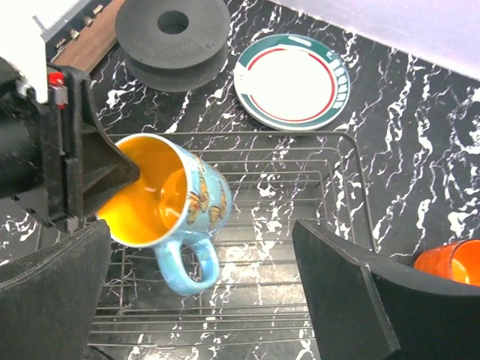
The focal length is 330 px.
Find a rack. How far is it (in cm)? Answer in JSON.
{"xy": [293, 172], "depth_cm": 53.2}
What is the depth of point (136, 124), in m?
0.56
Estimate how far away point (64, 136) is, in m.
0.19
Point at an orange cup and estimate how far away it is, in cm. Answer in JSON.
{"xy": [469, 262], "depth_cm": 45.0}
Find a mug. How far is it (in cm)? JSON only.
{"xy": [167, 213], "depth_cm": 29.9}
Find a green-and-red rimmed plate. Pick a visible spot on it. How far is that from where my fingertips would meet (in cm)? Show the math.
Where the fingertips would meet: at (189, 221), depth: about 14.9 cm
Green-and-red rimmed plate: at (291, 80), depth: about 57.9 cm
Ahead = object depth - fingertip depth = 57.9 - 14.9 = 43.0 cm
Right of the fingertips: about 15.9 cm
Down from the fingertips: about -20.1 cm
Distance = sqrt(ahead^2 + right^2 + down^2) = sqrt(43.0^2 + 15.9^2 + (-20.1)^2) = 50.1 cm
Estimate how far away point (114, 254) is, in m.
0.49
